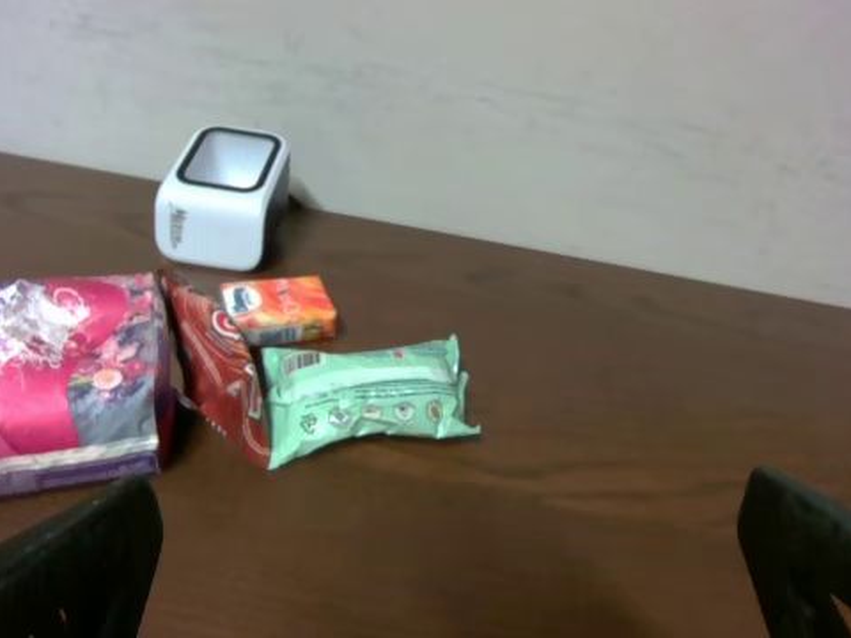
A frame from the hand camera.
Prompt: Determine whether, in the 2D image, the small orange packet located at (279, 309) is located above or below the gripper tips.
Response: above

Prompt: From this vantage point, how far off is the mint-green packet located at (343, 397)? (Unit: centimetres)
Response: 32.0 centimetres

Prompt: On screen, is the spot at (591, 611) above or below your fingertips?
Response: below

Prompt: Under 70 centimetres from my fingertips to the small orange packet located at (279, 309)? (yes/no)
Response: yes

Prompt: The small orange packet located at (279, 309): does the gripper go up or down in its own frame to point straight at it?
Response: down

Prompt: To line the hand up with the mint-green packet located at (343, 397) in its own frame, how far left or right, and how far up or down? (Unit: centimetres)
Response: 5.6 centimetres to the left, 10.3 centimetres down

